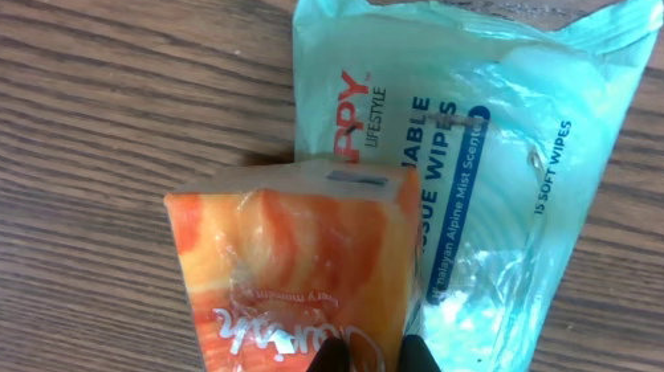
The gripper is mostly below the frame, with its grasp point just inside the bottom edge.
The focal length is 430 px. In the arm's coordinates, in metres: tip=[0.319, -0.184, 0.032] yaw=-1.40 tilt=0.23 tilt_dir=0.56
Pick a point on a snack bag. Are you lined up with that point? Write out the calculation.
Snack bag: at (298, 233)
Where the gripper would land: (361, 360)
Offset right in the image ≈ -0.012 m
Offset up in the image ≈ 0.029 m
Image right, in the arm's axes = (cos(yaw), sin(yaw)) = (cos(-1.40), sin(-1.40)) = (0.170, -0.985)
Image up, in the arm's axes = (-sin(yaw), cos(yaw)) = (0.985, 0.170)
Move = offset right · image right + offset up · image up = -0.012 · (0.170, -0.985) + 0.029 · (0.985, 0.170) = (0.027, 0.017) m
New position = tip + move = (0.319, -0.184) + (0.027, 0.017) = (0.346, -0.167) m
Distance to move = √(0.027² + 0.017²) = 0.032 m
Lined up (within 0.02 m)? 0.032 ≥ 0.02, so no
